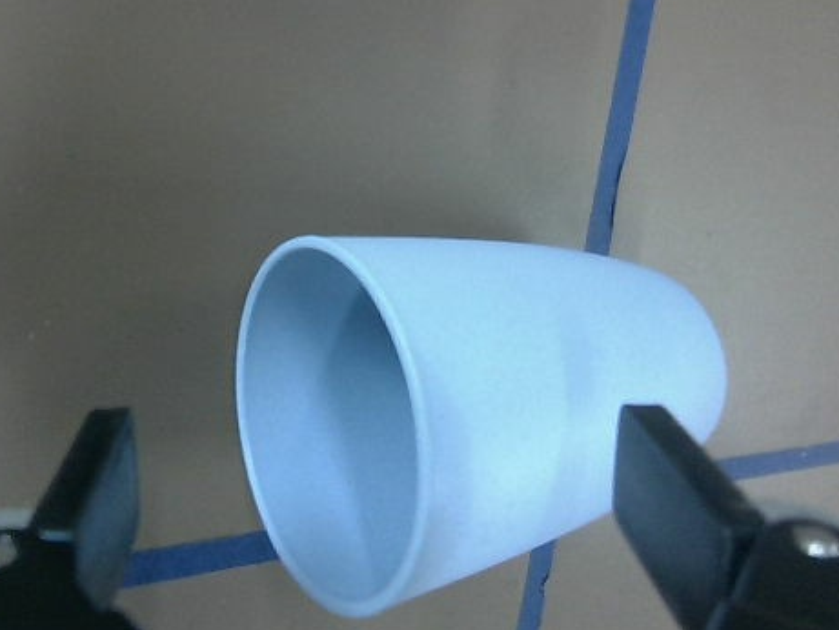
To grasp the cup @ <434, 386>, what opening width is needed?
0.070 m.
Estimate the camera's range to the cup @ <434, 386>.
0.155 m.
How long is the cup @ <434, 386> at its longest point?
0.119 m.
